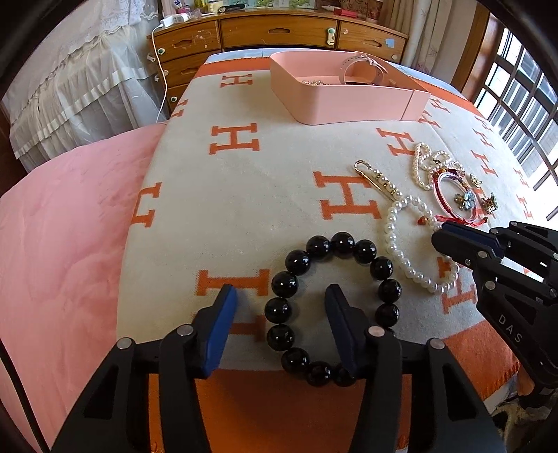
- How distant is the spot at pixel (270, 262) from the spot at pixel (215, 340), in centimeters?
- approx. 6.7 centimeters
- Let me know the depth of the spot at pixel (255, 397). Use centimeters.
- approx. 9.8 centimeters
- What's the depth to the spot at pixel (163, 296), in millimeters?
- approx. 123 millimeters
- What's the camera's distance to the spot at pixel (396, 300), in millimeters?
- approx. 114 millimeters
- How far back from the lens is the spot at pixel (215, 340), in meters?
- approx. 0.074 meters
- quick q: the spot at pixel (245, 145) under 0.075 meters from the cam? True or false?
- false
